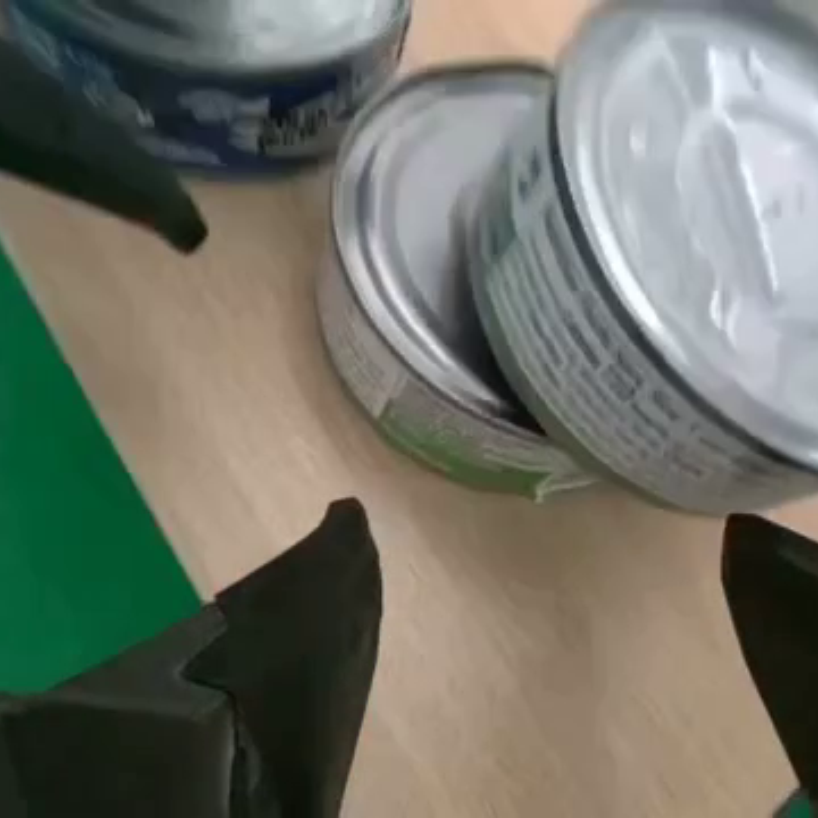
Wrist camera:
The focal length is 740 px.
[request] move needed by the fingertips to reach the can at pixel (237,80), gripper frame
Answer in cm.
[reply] 5.8 to the left, then 6.6 up, then 5.4 forward
